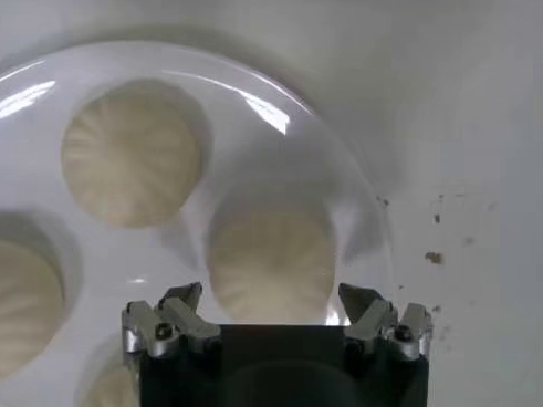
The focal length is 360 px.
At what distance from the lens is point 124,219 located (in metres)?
0.206

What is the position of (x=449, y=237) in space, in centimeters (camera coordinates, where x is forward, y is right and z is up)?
(28.2, 13.5, -2.6)

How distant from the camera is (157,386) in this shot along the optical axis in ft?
0.416

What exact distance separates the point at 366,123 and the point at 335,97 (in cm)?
2.9

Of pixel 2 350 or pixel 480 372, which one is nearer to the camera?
pixel 2 350

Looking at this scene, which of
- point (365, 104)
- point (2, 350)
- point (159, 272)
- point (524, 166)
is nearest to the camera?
point (2, 350)

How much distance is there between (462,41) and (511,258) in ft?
0.565

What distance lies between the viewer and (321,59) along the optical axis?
260 millimetres

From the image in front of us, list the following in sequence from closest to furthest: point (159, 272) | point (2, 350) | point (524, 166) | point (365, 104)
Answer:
point (2, 350) → point (159, 272) → point (365, 104) → point (524, 166)

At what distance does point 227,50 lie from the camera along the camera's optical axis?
0.246 meters

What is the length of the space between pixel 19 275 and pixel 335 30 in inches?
10.11

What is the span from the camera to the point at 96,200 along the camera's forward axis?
20.0cm

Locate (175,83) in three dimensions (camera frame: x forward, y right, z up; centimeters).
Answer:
(22.1, -6.0, 7.4)

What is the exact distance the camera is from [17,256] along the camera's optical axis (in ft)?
0.649

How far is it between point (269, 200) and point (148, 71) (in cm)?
11.1

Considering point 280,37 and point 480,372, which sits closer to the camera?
point 280,37

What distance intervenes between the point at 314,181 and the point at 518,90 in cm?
18.4

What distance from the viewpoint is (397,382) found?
0.135 m

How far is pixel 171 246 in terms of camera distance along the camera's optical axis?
0.785 feet

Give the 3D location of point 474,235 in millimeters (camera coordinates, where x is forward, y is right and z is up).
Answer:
(286, 157, -24)

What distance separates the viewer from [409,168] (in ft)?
0.901

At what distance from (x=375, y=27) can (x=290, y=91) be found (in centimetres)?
8.1
